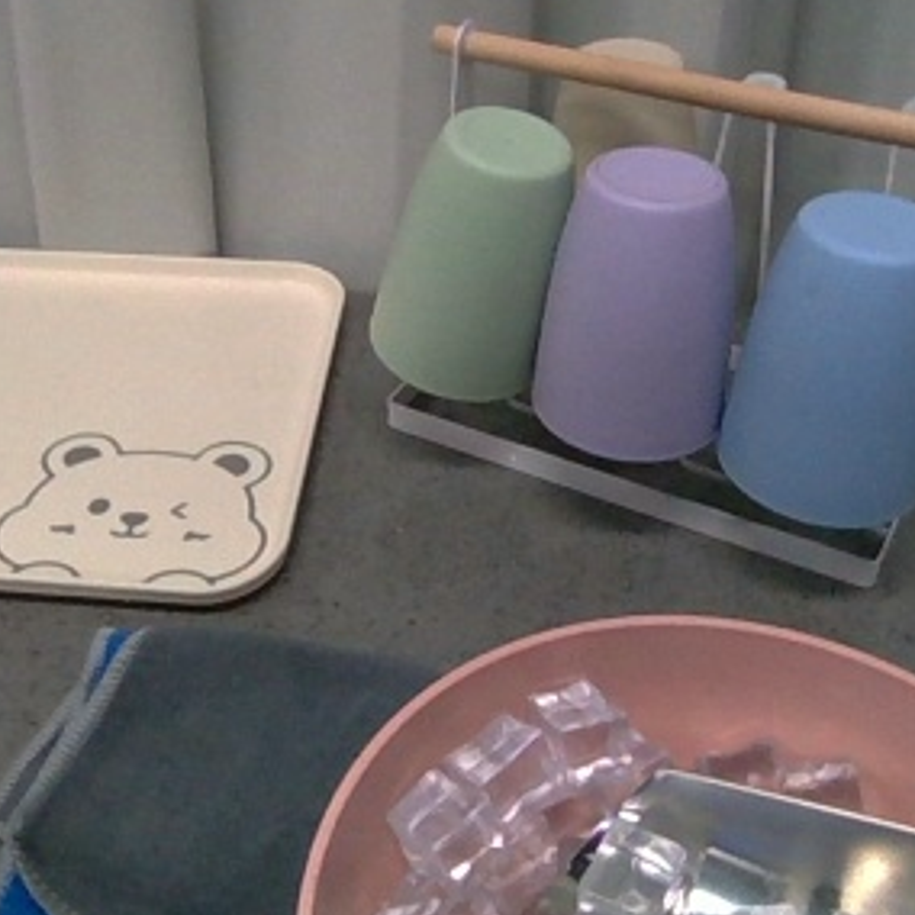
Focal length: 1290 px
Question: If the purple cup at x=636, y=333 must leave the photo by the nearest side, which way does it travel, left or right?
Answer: right

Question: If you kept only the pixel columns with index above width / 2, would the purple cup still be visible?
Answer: yes

